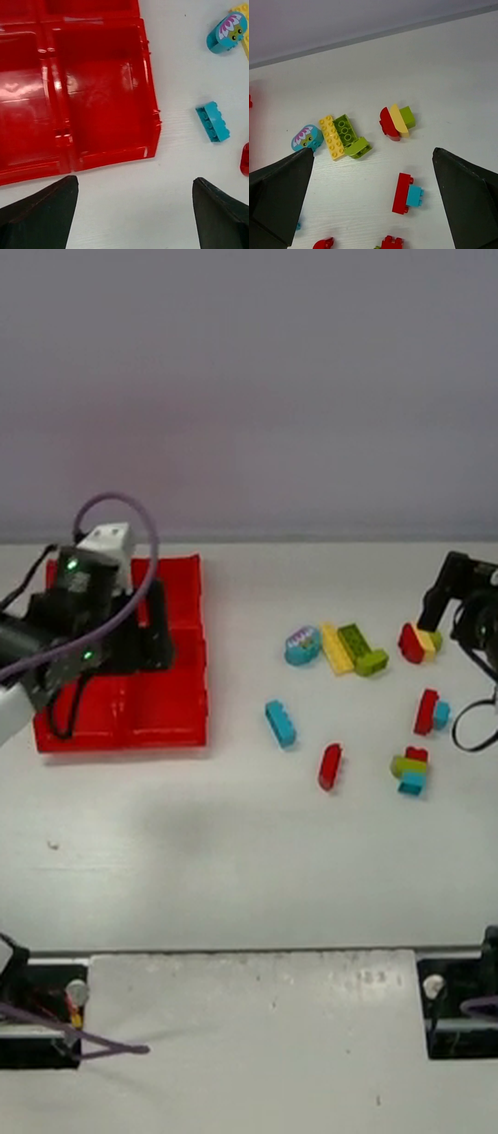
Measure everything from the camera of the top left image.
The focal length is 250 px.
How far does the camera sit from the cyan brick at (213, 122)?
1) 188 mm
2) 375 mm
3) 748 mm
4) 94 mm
2
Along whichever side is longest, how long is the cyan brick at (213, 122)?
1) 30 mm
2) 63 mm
2
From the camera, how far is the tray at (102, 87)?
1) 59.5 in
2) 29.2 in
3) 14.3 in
3
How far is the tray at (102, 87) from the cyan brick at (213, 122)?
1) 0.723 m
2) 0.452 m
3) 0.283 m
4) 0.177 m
4
